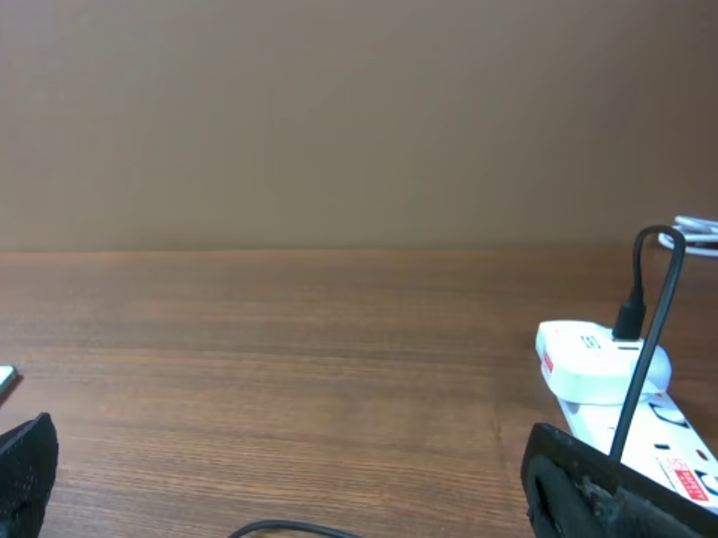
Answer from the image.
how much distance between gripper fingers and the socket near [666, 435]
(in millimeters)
approx. 301 millimeters

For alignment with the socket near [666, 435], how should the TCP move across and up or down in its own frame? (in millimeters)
223 millimeters to the right, 138 millimeters down

